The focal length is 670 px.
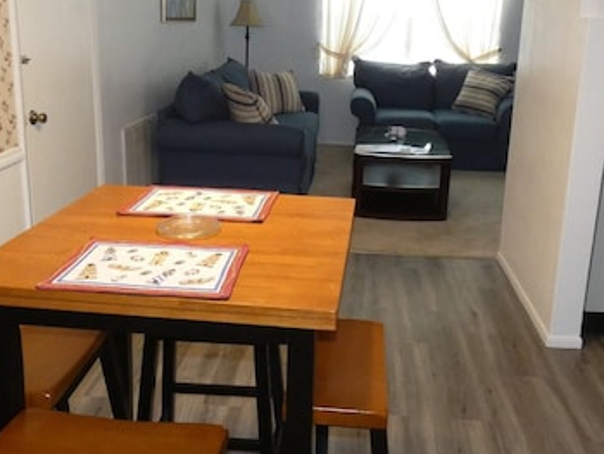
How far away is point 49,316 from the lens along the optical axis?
1.30 meters

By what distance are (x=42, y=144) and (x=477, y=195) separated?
3405mm

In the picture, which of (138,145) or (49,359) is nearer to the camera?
(49,359)

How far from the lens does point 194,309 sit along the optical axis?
123 centimetres

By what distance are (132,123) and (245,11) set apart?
9.33 feet

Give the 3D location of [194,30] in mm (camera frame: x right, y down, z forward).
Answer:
(-925, -1693, 5711)

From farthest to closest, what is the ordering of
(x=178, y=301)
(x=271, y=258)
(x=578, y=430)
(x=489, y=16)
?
(x=489, y=16), (x=578, y=430), (x=271, y=258), (x=178, y=301)

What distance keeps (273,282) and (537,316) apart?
7.16ft

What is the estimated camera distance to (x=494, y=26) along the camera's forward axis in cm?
668

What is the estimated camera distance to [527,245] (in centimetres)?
339

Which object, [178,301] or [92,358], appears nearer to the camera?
[178,301]

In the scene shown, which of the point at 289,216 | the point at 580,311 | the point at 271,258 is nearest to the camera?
the point at 271,258

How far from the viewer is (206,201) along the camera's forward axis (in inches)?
73.3

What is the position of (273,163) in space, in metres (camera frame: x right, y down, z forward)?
(-0.18, -0.42, 4.35)

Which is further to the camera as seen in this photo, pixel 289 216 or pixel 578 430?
pixel 578 430

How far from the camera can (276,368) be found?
1.84 m

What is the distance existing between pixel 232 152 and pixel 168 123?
0.46m

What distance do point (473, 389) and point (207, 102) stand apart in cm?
262

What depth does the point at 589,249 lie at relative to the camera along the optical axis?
2.87m

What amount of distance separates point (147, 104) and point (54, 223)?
299 centimetres

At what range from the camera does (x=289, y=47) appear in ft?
22.8

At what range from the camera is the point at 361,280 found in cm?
364

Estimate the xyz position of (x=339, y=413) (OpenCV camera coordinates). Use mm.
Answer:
(80, 395, 1467)
